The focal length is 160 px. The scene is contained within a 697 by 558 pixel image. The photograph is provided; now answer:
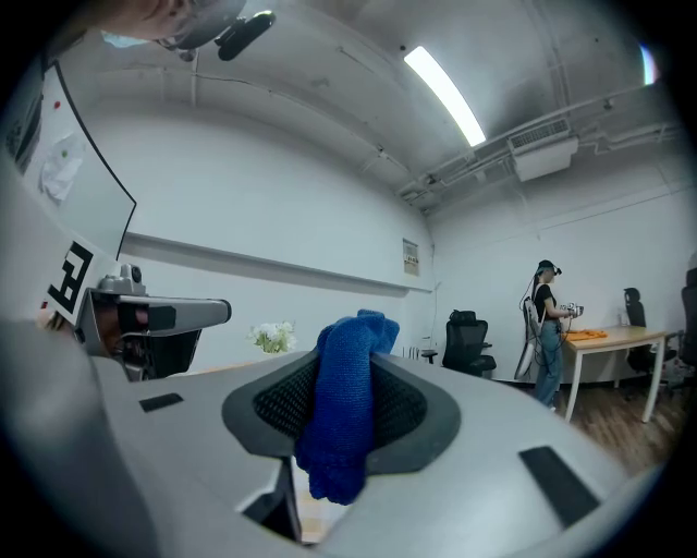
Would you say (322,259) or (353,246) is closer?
(322,259)

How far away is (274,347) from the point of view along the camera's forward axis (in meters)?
0.491

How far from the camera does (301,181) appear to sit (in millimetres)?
1565

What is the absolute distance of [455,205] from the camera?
2527mm

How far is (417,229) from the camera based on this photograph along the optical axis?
2736 mm

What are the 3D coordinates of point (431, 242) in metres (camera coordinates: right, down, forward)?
(1.620, -0.593, 2.899)

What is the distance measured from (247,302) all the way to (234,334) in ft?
0.937

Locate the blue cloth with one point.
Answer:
(346, 403)

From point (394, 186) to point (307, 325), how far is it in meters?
2.461

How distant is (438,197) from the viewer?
255.3 centimetres

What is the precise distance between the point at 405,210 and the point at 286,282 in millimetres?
2254

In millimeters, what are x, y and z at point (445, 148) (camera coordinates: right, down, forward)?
(1404, -1770, 1781)

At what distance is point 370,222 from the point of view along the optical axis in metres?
2.054

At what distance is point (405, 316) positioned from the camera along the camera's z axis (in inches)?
91.94

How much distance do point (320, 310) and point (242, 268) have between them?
844 mm

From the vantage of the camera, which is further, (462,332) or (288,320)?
(462,332)

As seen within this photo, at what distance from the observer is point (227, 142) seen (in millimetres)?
1140
